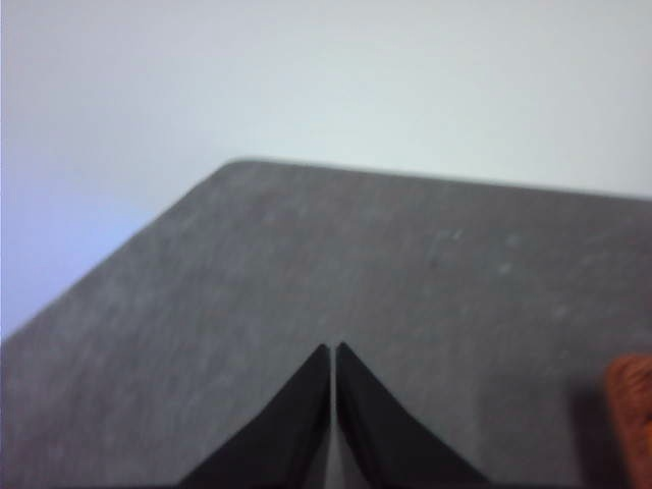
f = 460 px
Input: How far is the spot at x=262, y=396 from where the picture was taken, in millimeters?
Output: Approximately 346 mm.
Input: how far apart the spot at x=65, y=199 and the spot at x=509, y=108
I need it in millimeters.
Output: Approximately 830 mm.
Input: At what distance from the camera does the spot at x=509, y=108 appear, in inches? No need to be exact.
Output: Approximately 28 in.
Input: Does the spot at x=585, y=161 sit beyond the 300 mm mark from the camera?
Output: Yep.
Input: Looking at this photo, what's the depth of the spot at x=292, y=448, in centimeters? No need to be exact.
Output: Approximately 8 cm.
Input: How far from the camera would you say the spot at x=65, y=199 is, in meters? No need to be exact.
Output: Approximately 0.91 m.
